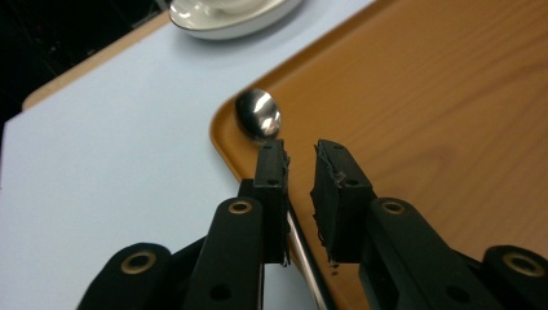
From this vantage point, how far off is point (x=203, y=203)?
About 202 millimetres.

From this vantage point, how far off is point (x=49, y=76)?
About 1160 millimetres.

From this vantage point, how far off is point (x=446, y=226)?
About 146 millimetres.

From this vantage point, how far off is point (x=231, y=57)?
About 296 millimetres.

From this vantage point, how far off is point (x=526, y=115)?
About 168 millimetres.

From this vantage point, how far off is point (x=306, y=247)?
About 158 millimetres.

